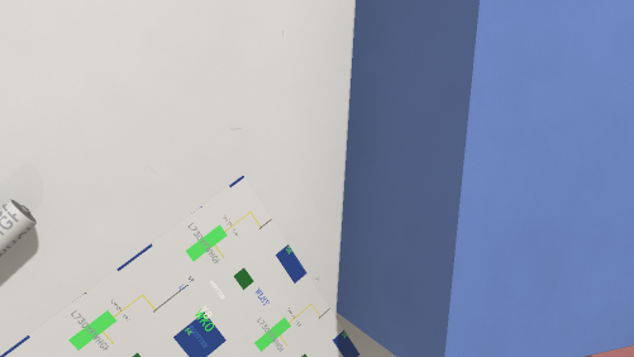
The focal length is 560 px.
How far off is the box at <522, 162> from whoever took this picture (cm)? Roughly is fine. 23
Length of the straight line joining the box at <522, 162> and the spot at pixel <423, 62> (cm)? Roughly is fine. 6
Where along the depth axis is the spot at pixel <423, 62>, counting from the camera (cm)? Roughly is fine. 24
